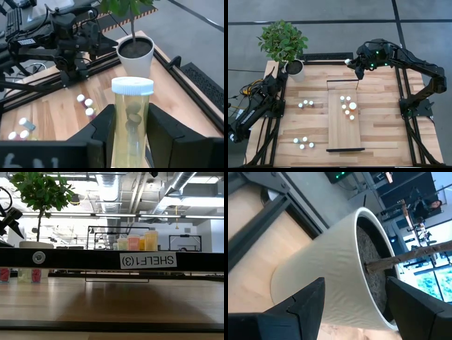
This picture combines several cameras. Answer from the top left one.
1. Could you figure out which of the spot at (x=67, y=92) and the spot at (x=62, y=37) is farther away?
the spot at (x=67, y=92)
2. Camera-to-bottle at (x=131, y=124) range?
0.094 m
3. The spot at (x=219, y=66) is how far from the camera?
1.611 m
4. Which is nearer to the camera, would you say: the spot at (x=48, y=128) or the spot at (x=216, y=31)?
the spot at (x=48, y=128)
